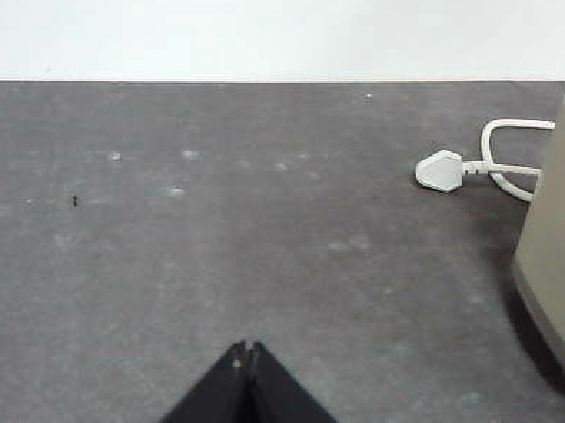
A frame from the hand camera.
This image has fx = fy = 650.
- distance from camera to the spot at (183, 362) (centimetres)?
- 33.9 centimetres.
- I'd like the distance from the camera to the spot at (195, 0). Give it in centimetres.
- 70.0 centimetres.
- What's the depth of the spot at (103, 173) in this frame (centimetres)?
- 52.3 centimetres.
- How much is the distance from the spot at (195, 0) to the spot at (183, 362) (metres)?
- 0.475 metres.
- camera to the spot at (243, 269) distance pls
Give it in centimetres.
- 42.0 centimetres.
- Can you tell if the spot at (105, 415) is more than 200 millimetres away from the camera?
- Yes.
